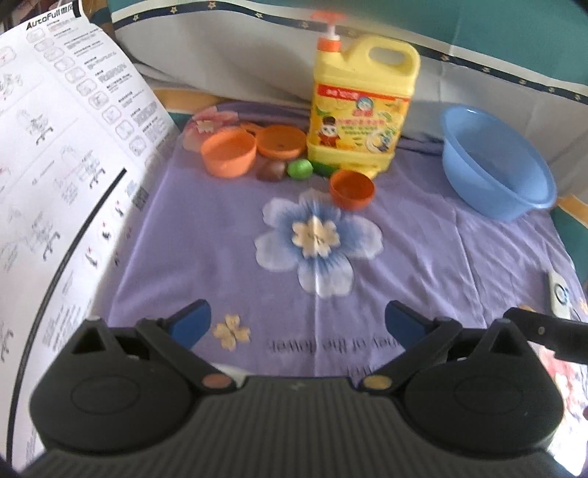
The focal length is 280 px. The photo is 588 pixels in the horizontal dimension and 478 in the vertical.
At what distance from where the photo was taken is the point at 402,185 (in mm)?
430

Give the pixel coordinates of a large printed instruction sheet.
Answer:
(55, 177)

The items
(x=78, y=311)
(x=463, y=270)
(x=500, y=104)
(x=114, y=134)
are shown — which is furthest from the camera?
(x=500, y=104)

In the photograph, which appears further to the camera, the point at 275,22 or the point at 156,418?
the point at 275,22

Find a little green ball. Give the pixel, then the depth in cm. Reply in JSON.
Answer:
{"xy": [299, 169], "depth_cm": 40.8}

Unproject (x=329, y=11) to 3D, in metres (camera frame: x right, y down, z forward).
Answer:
(0.061, -0.411, 0.373)

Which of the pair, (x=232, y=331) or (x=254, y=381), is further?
(x=232, y=331)

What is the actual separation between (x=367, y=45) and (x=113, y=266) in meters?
0.473

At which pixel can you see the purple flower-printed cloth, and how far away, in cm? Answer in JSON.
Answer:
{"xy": [422, 250], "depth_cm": 35.2}

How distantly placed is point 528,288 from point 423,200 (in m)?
0.239

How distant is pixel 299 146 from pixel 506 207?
371mm

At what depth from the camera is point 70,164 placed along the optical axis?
29.3 cm

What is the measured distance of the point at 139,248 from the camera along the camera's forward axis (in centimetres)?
32.9

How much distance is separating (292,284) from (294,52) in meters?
0.390

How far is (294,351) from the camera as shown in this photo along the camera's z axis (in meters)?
0.265

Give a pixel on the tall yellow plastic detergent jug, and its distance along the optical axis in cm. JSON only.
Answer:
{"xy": [358, 110], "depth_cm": 35.6}

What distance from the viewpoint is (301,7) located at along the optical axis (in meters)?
0.377

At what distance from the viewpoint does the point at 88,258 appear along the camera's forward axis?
0.298 m

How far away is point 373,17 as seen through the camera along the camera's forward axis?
358 millimetres

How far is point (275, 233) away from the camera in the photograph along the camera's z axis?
357mm

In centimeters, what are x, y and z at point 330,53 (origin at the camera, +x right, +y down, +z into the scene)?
(4.6, -24.5, 30.5)
